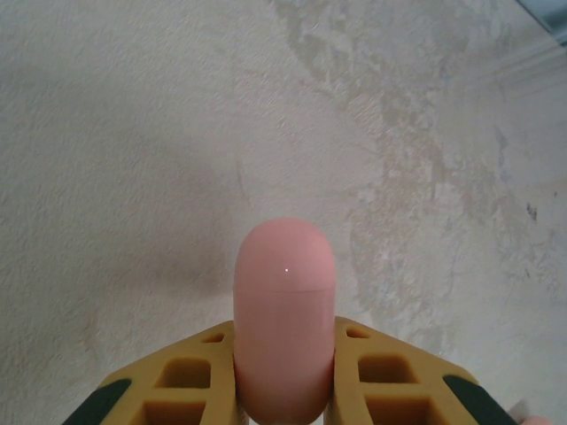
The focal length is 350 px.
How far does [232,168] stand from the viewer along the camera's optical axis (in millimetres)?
141

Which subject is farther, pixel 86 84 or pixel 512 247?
pixel 512 247

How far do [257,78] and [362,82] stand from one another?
80 mm

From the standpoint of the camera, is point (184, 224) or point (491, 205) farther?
point (491, 205)

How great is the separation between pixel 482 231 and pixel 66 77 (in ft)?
0.980

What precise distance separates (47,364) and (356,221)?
0.143 m

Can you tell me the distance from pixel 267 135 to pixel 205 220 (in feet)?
0.165

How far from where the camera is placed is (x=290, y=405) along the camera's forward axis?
2.44 inches

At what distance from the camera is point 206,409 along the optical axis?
53 mm

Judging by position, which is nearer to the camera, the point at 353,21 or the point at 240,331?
the point at 240,331

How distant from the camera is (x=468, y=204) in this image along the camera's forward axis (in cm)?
27.2

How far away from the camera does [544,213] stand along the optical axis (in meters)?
0.394

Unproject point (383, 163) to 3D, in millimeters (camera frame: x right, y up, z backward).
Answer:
(62, 28, -207)

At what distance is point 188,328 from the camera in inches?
4.76

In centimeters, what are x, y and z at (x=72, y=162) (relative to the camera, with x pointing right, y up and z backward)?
(-6.4, 1.5, -10.5)

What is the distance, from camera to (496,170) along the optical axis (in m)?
0.320

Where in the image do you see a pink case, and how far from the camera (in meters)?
[283,305], 0.062 meters

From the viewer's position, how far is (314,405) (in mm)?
64
